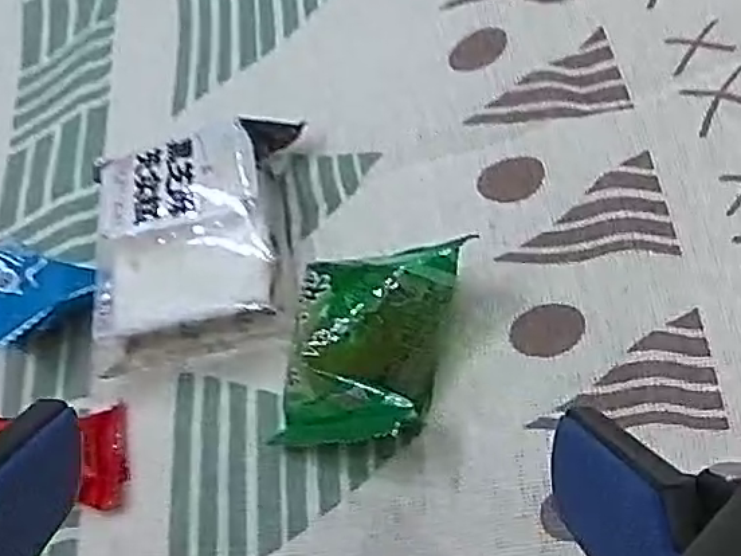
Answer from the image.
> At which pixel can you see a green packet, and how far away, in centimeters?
[363, 333], 22.1 cm
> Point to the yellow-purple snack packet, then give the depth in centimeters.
not found
